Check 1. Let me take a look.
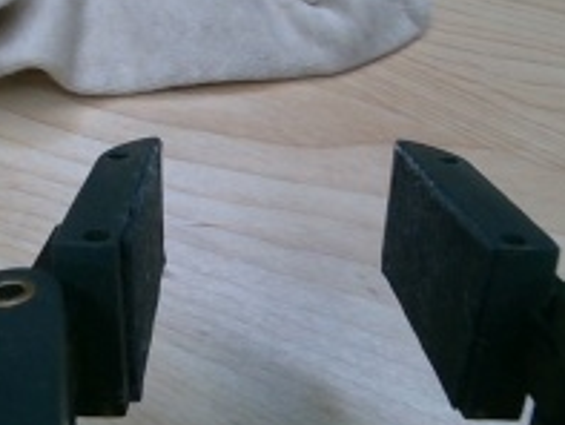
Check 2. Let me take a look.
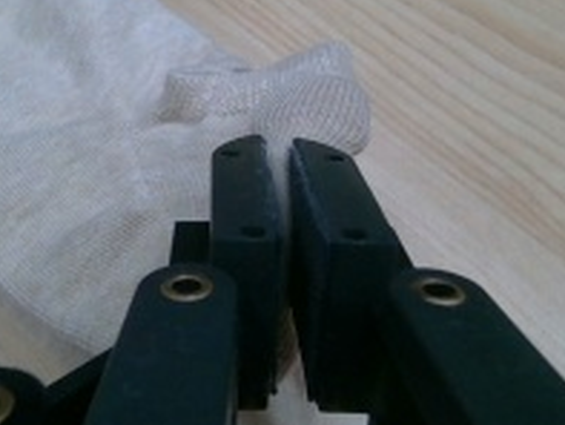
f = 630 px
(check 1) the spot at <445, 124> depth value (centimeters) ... 17.7
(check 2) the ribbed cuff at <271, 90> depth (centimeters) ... 12.2
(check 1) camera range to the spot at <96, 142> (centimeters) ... 16.3
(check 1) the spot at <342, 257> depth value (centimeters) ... 15.1
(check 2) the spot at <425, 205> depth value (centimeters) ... 17.7
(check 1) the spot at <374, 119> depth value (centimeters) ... 17.6
